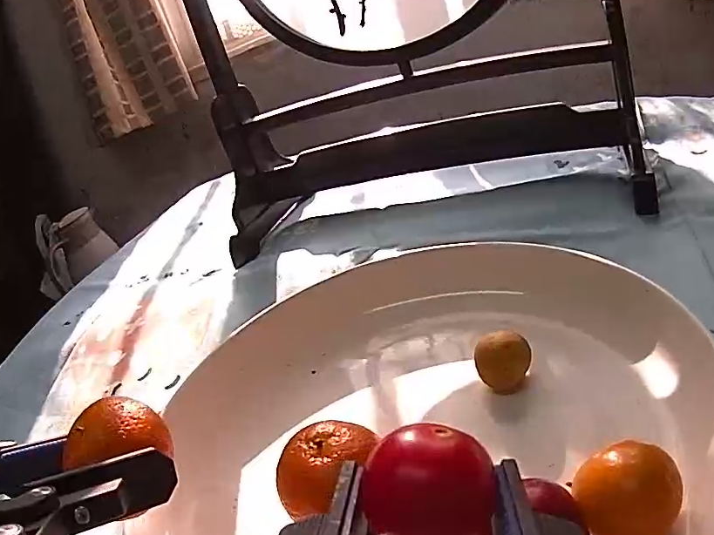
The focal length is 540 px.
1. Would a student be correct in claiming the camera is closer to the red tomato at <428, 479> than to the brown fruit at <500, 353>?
yes
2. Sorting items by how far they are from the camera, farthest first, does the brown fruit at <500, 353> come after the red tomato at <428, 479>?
no
